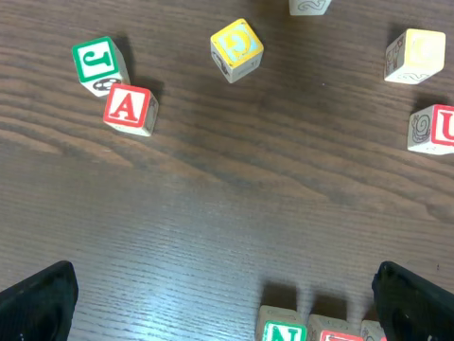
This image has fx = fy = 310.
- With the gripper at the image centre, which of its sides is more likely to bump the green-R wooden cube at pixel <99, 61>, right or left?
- Left
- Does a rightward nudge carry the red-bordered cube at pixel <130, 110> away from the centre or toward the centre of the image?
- Toward the centre
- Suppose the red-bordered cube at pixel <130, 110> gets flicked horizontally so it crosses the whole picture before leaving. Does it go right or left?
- Right
